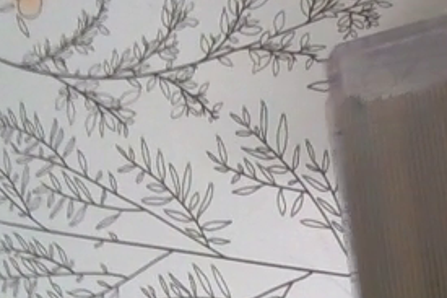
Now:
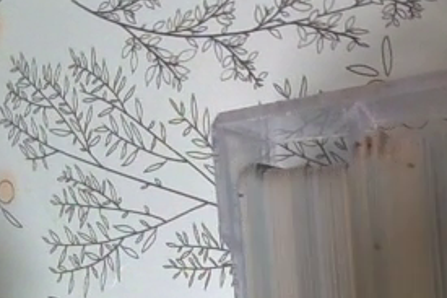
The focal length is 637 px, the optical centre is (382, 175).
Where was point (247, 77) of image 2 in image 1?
[201, 111]
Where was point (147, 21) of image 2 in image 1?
[80, 68]
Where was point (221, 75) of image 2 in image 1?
[172, 113]
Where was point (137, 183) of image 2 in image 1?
[89, 241]
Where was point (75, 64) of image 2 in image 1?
[3, 123]
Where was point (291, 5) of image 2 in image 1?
[239, 30]
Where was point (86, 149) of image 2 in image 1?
[26, 213]
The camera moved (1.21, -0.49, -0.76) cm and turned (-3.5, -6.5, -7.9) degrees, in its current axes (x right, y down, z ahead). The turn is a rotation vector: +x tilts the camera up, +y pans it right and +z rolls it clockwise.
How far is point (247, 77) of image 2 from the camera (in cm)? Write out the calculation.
Same point in image 1: (201, 111)
Lens distortion: small
Corrected for the turn = (201, 111) rotated by (3.5, 6.5, 7.9) degrees = (288, 54)
Shift in x = 288 − 247 = 41 px
Pixels from centre = 288 − 382 = -94 px
Depth = (focal length × move right − pixels from centre × move ahead) ÷ shift = (637 × 1.21 − (-94) × (-0.76)) ÷ 41 = (770.77 − 71.44) ÷ 41 = 699.33 ÷ 41 = 17.1 cm
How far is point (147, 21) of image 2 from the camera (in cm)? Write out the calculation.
Same point in image 1: (80, 68)
Lens distortion: small
Corrected for the turn = (80, 68) rotated by (3.5, 6.5, 7.9) degrees = (180, -1)
Shift in x = 180 − 147 = 33 px
Pixels from centre = 180 − 382 = -202 px
Depth = (focal length × move right − pixels from centre × move ahead) ÷ shift = (637 × 1.21 − (-202) × (-0.76)) ÷ 33 = (770.77 − 153.52) ÷ 33 = 617.25 ÷ 33 = 18.7 cm
